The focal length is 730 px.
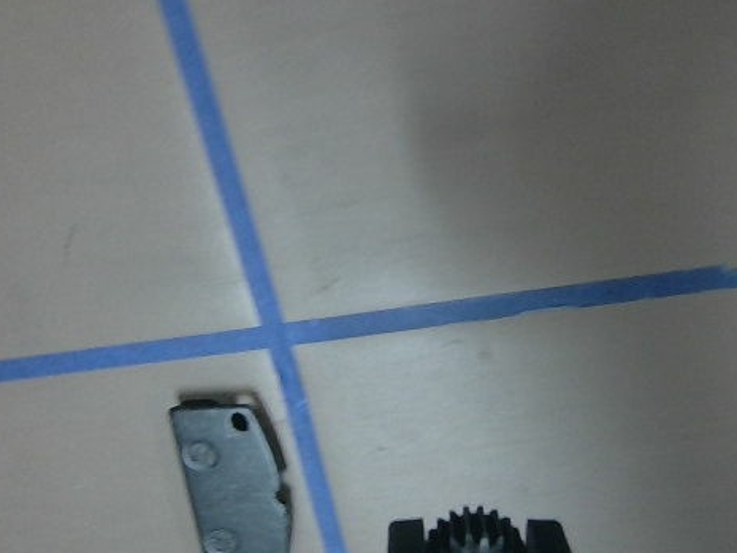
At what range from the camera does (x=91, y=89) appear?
27.3cm

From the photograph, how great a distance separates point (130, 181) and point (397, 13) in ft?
0.381

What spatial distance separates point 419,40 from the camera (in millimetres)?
254

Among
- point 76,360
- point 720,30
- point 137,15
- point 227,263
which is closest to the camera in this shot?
point 720,30

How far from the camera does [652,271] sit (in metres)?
0.271

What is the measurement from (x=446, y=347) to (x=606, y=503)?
3.91 inches

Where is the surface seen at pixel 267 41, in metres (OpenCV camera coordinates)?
(-0.035, -0.081, 0.261)

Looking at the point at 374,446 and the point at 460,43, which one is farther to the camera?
the point at 374,446

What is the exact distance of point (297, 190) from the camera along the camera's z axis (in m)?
0.276

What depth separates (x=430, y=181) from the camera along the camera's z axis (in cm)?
26.9

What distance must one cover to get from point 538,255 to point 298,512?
0.154 metres

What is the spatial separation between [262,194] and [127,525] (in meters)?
0.167

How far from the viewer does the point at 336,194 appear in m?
0.275

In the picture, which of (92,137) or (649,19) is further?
(92,137)

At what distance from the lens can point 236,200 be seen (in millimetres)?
280

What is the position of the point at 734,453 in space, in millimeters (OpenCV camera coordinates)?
(150, 73, 290)

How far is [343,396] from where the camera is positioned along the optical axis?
0.302m

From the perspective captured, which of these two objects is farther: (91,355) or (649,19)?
(91,355)

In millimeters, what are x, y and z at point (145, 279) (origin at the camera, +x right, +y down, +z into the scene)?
(-87, 1, 295)

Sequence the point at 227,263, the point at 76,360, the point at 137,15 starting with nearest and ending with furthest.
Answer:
the point at 137,15, the point at 227,263, the point at 76,360

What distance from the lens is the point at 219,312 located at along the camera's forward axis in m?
0.296

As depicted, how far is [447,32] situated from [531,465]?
17.5 cm

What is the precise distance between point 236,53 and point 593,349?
0.565 feet
